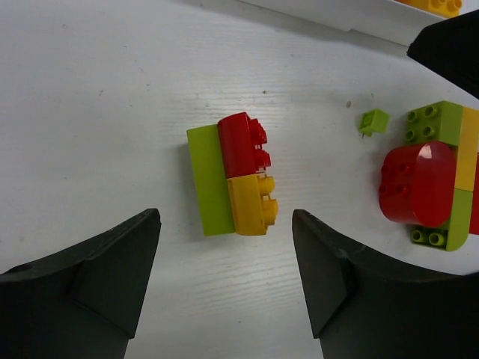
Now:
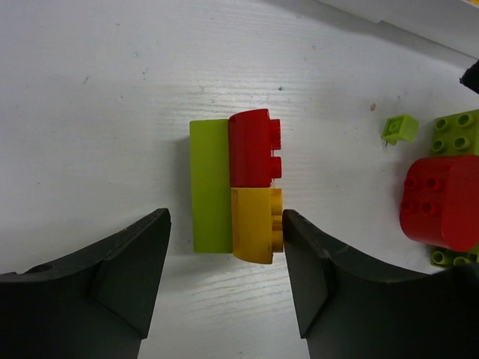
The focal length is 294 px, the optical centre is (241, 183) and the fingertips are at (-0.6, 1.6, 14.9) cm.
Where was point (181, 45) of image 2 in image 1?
[178, 60]
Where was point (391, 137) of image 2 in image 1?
[366, 129]
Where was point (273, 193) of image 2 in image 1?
[260, 178]
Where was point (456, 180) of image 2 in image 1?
[423, 164]
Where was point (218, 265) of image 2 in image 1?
[218, 244]
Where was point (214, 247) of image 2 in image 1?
[220, 228]
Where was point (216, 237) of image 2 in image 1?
[220, 220]
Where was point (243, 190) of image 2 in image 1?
[236, 179]
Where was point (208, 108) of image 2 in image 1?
[203, 112]
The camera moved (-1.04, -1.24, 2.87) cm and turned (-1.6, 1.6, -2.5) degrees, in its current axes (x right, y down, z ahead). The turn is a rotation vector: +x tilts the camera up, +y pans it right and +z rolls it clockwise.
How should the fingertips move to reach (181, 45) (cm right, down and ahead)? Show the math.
Same point in image 1: (178, 60)
Lens distortion: small
Without the rotation = (178, 60) rotated by (1.6, -1.6, 2.5) degrees = (174, 47)
Parallax in x = 174 - 181 = -7 px, too small to triangulate
Depth ≈ 16.4 cm
Right of the camera = (x - centre x) × depth / focal length = (181 - 241) × 16.4 / 294 = -3.3 cm
Down from the camera = (y - centre y) × depth / focal length = (45 - 183) × 16.4 / 294 = -7.7 cm
Offset = (right, down, depth) - fingertips = (-3.3, -7.7, 16.4) - (-0.6, 1.6, 14.9) = (-2.7, -9.3, 1.5) cm
Would closing now pinch that exact spot? no
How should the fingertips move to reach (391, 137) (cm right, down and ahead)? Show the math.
Same point in image 1: (366, 129)
Lens distortion: small
Without the rotation = (366, 129) rotated by (1.6, -1.6, 2.5) degrees = (359, 126)
Parallax in x = 359 - 391 = -32 px
Pixels from centre = 359 - 241 = 118 px
Depth = (focal length × move right - pixels from centre × move ahead) / parallax = (294 × (-1.04) - 118 × 2.87) / (-32) = (-305.76 - 338.66) / (-32) = -644.42 / (-32) = 20.1 cm
Right of the camera ≈ 10.4 cm
Down from the camera ≈ -3.2 cm
Offset = (right, down, depth) - fingertips = (10.4, -3.2, 20.1) - (-0.6, 1.6, 14.9) = (11.0, -4.8, 5.2) cm
Would closing now pinch that exact spot? no
